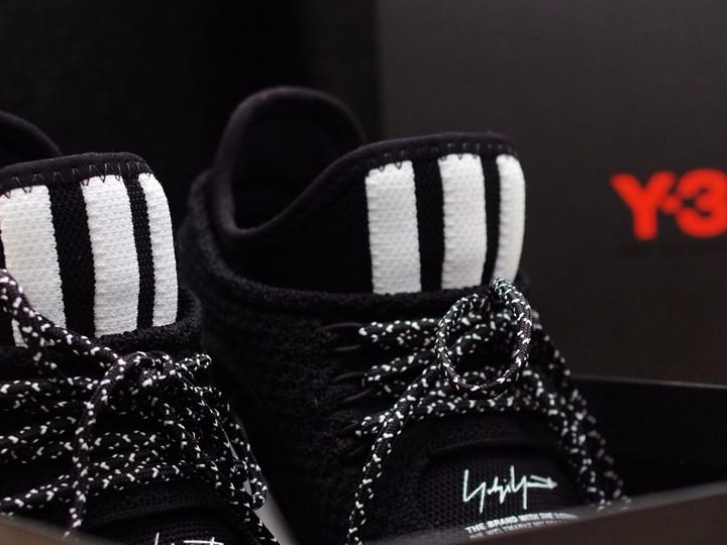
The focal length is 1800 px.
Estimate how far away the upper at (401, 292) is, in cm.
55.5
